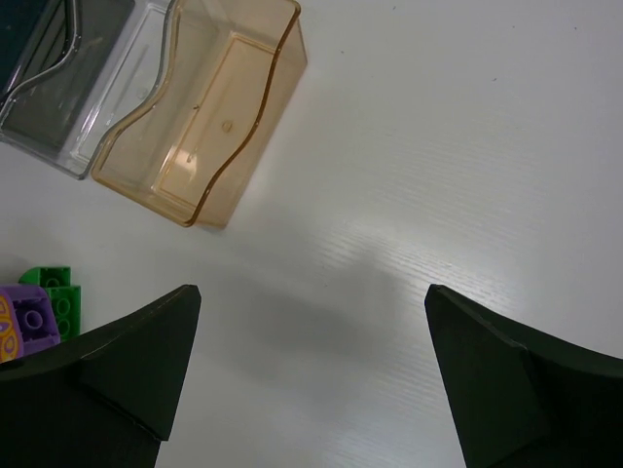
- what depth is the spot at pixel (479, 172) at
[mm] Reply in plain English.
- 282 mm.
- is the spot at pixel (154, 64) closer than 700 mm to the camera
Answer yes or no.
- yes
- What's farther from the viewpoint: the spot at pixel (460, 181) or the spot at pixel (137, 373)? Reply in plain English.
- The spot at pixel (460, 181) is further away.
- Can you tell how far the spot at pixel (402, 79) is from the camera (mm)? Reply in plain English.
- Roughly 294 mm.
- How far is the spot at pixel (174, 372) from where the picture was taken (mm)? Reply in plain English.
- 124 mm or so.
- Compute the depth of the spot at pixel (409, 266) in camera coordinates. [mm] Reply in plain English.
- Depth: 283 mm.
